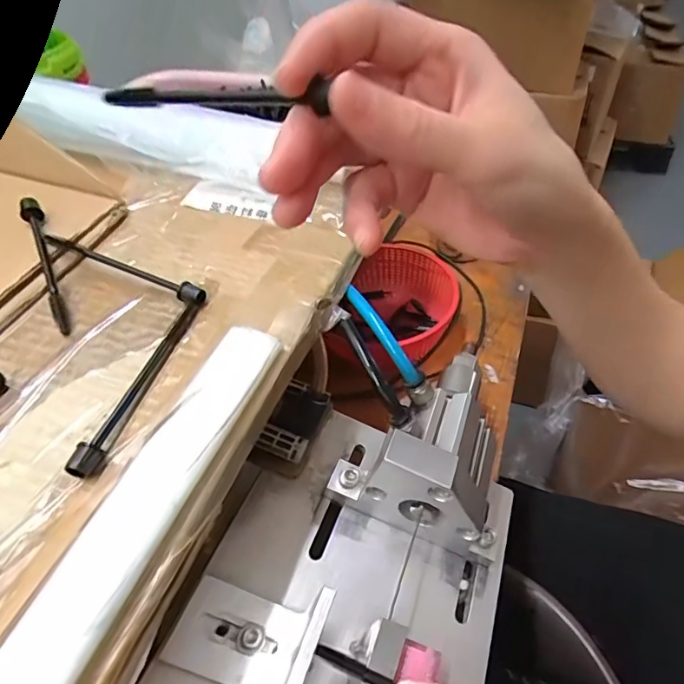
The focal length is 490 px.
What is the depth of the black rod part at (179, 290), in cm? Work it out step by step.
Endpoints: (48, 244), (206, 298)
Physical size ≈ 9.3 cm
Size in pixels = √((206 - 48)² + (298 - 244)²) = 167 px
Depth = focal length · physical size / size in pixels = 490 · 9.3 / 167 = 27.3 cm
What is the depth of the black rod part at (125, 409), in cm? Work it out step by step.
Endpoints: (189, 303), (80, 478)
Physical size ≈ 9.6 cm
Size in pixels = √((189 - 80)² + (478 - 303)²) = 206 px
Depth = focal length · physical size / size in pixels = 490 · 9.6 / 206 = 22.8 cm
